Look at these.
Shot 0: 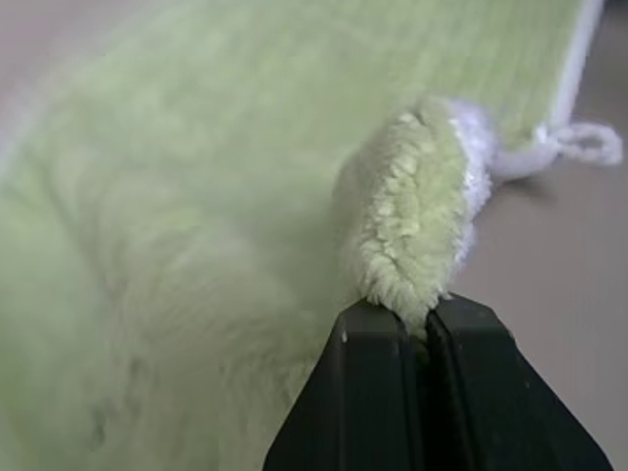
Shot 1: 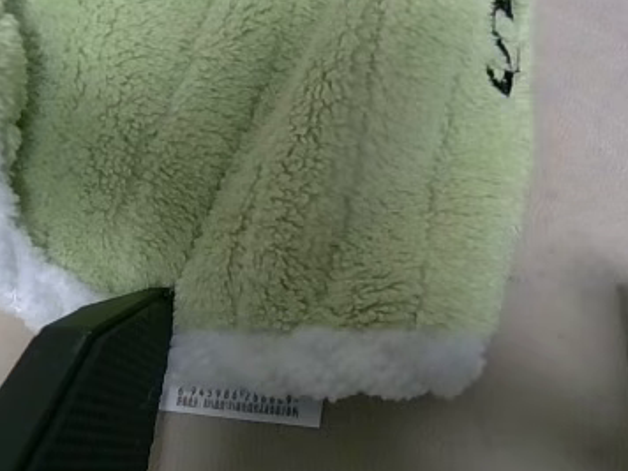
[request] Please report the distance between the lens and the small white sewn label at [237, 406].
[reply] roughly 10 cm
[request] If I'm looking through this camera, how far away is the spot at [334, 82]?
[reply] roughly 10 cm
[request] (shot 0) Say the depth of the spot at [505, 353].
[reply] roughly 7 cm
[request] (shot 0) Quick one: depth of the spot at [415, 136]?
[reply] roughly 10 cm
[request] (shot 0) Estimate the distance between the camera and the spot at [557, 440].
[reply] roughly 6 cm
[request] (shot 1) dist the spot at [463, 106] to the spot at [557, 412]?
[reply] roughly 5 cm
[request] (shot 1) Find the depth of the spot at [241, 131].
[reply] roughly 10 cm
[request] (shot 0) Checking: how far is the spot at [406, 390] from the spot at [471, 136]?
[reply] roughly 5 cm
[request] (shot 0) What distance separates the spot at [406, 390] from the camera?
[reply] roughly 7 cm
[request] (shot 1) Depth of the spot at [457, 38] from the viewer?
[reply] roughly 10 cm
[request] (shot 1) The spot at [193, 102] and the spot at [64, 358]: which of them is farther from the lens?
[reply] the spot at [193, 102]
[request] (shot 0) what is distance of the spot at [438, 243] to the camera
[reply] roughly 9 cm
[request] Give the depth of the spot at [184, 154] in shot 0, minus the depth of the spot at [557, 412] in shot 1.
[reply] 14 cm
